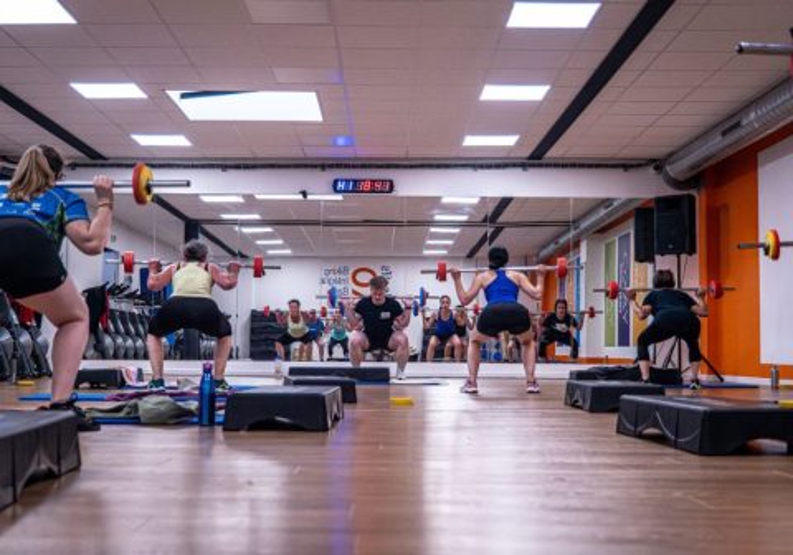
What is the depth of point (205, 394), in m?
3.19
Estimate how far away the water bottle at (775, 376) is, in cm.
729.9
